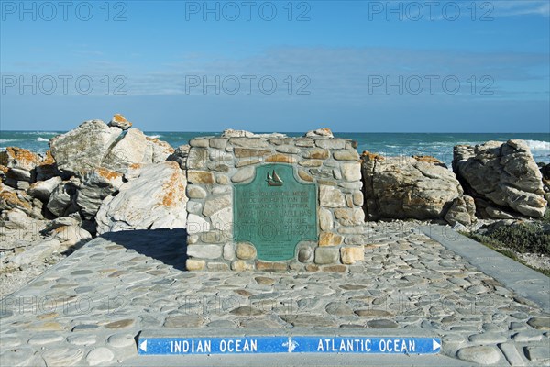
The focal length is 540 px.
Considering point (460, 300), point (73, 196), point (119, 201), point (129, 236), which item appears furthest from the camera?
point (73, 196)

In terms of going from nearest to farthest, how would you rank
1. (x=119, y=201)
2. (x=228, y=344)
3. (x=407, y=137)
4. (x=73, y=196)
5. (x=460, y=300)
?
(x=228, y=344), (x=460, y=300), (x=119, y=201), (x=73, y=196), (x=407, y=137)

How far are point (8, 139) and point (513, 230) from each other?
52.3 m

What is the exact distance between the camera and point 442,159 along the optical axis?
113 feet

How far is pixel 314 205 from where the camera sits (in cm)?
677

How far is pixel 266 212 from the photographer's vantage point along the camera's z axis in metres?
6.76

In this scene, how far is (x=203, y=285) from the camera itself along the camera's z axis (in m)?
6.21

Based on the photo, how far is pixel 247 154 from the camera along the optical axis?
263 inches

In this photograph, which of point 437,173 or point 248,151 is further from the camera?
point 437,173

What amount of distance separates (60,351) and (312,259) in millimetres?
3343

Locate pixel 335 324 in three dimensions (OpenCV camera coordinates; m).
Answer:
(0.55, 1.29, 4.93)

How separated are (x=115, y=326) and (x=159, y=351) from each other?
2.02 feet

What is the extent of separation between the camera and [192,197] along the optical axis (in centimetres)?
675

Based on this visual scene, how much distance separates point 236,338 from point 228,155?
107 inches

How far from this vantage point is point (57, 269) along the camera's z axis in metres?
6.92

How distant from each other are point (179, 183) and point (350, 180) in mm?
5528

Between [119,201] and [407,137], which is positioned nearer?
[119,201]

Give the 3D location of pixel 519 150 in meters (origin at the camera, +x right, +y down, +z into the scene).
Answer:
(6.68, -0.92, 14.76)

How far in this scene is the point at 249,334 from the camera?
182 inches

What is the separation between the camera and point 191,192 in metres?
6.75

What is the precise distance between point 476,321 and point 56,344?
374cm

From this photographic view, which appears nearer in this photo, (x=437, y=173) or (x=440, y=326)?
(x=440, y=326)

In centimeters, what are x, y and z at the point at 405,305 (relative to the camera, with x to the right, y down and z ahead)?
(134, 125, 553)
